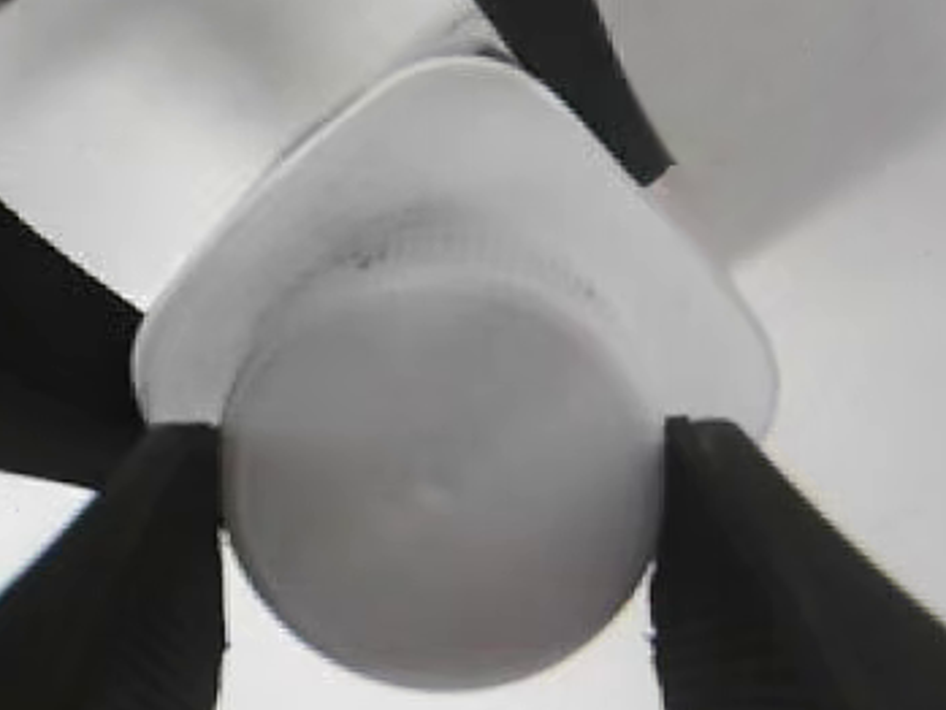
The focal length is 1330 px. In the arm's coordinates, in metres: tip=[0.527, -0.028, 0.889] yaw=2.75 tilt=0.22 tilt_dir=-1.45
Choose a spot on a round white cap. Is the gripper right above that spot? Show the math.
Round white cap: pixel (432, 481)
Where the gripper would land: (446, 524)
Error right in the image ≈ 0.000 m
Error up in the image ≈ 0.006 m
Image right, in the arm's axes = (cos(yaw), sin(yaw)) = (cos(2.75), sin(2.75)) = (-0.924, 0.382)
Image up, in the arm's axes = (-sin(yaw), cos(yaw)) = (-0.382, -0.924)
Move = error right × image right + error up × image up = 0.000 × (-0.924, 0.382) + 0.006 × (-0.382, -0.924) = (-0.002, -0.006) m
New position = tip + move = (0.527, -0.028) + (-0.002, -0.006) = (0.525, -0.034) m
Distance to move = √((-0.002)² + (-0.006)²) = 0.006 m
Lined up (within 0.02 m)? 0.006 < 0.02, so yes
